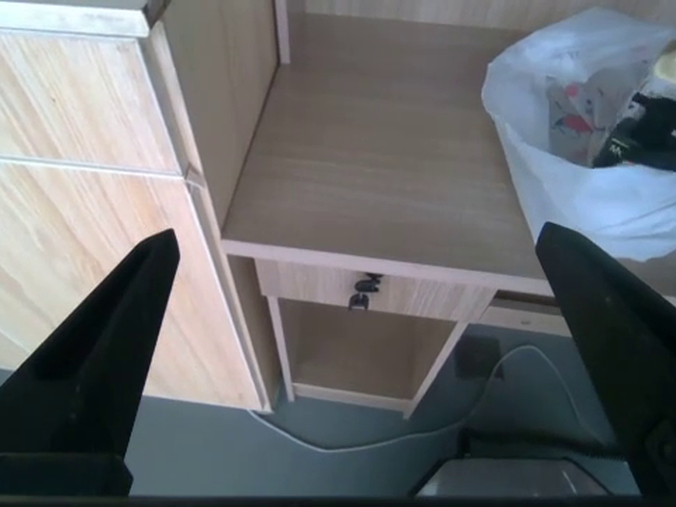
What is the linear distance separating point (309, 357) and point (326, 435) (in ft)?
0.64

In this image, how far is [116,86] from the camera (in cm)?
33.6

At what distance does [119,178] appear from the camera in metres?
0.42

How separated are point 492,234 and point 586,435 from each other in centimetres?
82.0

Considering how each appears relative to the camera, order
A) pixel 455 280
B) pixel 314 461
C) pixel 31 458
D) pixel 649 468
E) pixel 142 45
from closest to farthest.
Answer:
pixel 31 458, pixel 649 468, pixel 142 45, pixel 455 280, pixel 314 461

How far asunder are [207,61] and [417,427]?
93.7 cm

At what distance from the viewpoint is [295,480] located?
1.02 metres

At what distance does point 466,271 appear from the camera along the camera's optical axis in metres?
0.50

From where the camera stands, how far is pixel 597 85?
65.5cm

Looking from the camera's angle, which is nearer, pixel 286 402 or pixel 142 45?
pixel 142 45

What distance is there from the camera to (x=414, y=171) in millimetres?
577

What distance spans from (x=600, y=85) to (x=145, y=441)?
1.10 m

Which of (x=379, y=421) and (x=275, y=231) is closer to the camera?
(x=275, y=231)

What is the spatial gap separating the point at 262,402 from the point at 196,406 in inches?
8.59

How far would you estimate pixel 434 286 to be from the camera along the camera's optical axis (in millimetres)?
558

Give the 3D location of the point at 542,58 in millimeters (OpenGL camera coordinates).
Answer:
(272, 259, -646)

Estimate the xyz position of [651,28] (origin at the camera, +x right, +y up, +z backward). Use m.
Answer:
(0.374, 0.269, -0.588)

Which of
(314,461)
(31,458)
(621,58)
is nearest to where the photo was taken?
(31,458)

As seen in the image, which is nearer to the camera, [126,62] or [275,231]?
[126,62]

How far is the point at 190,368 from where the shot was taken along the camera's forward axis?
0.83 meters

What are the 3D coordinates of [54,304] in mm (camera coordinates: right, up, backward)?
(-421, -77, -673)

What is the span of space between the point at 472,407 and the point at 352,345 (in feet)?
1.07

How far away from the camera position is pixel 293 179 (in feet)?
1.84
